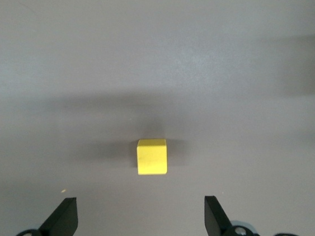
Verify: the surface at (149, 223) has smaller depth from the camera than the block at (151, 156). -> no
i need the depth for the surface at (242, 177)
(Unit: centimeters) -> approx. 40.7cm
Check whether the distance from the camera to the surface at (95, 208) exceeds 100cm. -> no
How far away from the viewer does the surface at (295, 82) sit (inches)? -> approx. 14.9in
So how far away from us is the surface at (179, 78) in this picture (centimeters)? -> approx. 38.0cm
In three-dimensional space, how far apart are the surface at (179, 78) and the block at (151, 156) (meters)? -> approx. 0.145m
